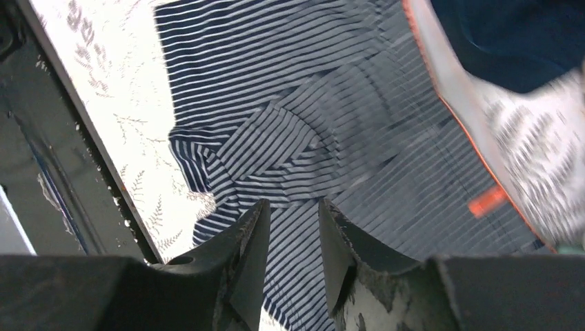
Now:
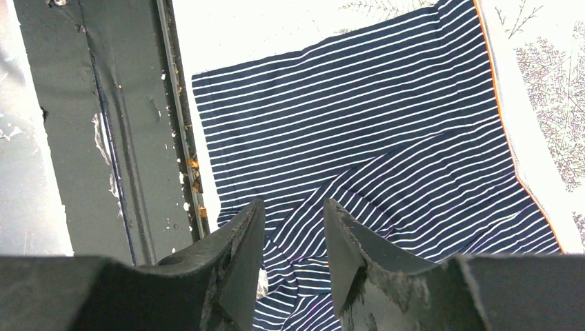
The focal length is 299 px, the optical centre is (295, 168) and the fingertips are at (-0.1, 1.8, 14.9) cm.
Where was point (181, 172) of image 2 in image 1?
[114, 197]
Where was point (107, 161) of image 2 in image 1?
[58, 208]
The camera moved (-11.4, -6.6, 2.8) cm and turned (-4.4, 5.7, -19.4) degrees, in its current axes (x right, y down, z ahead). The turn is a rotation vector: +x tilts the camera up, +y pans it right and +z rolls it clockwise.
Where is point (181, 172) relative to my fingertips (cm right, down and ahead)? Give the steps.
In image 1: (114, 197)
Lens distortion: small
Corrected for the turn = (114, 197) rotated by (4.4, -5.7, 19.4) degrees = (75, 104)
Disparity in x = 75 - 181 = -106 px
Pixels from centre = 75 - 295 = -220 px
Depth = (focal length · move right - pixels from centre · move ahead) / disparity = (299 · (-11.4) - (-220) · 2.8) / (-106) = (-3408.6 - (-616)) / (-106) = -2792.6 / (-106) = 26.3 cm
Right of the camera = (x - centre x) · depth / focal length = (181 - 295) · 26.3 / 299 = -10.0 cm
Down from the camera = (y - centre y) · depth / focal length = (172 - 168) · 26.3 / 299 = 0.4 cm
Offset = (right, down, depth) - fingertips = (-10.0, 0.4, 26.3) - (-0.1, 1.8, 14.9) = (-9.9, -1.4, 11.4) cm
Between the fingers? no
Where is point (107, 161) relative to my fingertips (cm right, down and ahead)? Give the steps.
In image 1: (58, 208)
Lens distortion: small
Corrected for the turn = (58, 208) rotated by (4.4, -5.7, 19.4) degrees = (9, 94)
Disparity in x = 9 - 107 = -98 px
Pixels from centre = 9 - 295 = -286 px
Depth = (focal length · move right - pixels from centre · move ahead) / disparity = (299 · (-11.4) - (-286) · 2.8) / (-98) = (-3408.6 - (-800.8)) / (-98) = -2607.8 / (-98) = 26.6 cm
Right of the camera = (x - centre x) · depth / focal length = (107 - 295) · 26.6 / 299 = -16.7 cm
Down from the camera = (y - centre y) · depth / focal length = (161 - 168) · 26.6 / 299 = -0.6 cm
Offset = (right, down, depth) - fingertips = (-16.7, -0.6, 26.6) - (-0.1, 1.8, 14.9) = (-16.6, -2.4, 11.7) cm
Between the fingers? no
